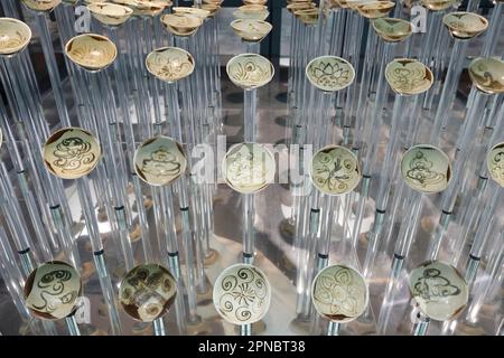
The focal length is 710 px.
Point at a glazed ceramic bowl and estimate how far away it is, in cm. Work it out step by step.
Pixel: (242, 294)
Endpoints: (241, 264), (243, 323)
Span in the image = √((243 - 241)² + (323 - 264)²) = 59 px
Physical span ≈ 14.3 cm
Distance from the camera = focal length × physical span / span in the image = 710 × 14.3 / 59 = 172.1 cm
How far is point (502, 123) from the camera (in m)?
2.09
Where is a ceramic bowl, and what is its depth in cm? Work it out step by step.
Pixel: (438, 290)
Endpoints: (418, 266), (458, 313)
Span in the image = √((458 - 418)² + (313 - 266)²) = 62 px
Physical span ≈ 15.3 cm
Distance from the camera = focal length × physical span / span in the image = 710 × 15.3 / 62 = 175.2 cm
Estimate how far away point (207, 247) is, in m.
2.27
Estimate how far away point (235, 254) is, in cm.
225.3
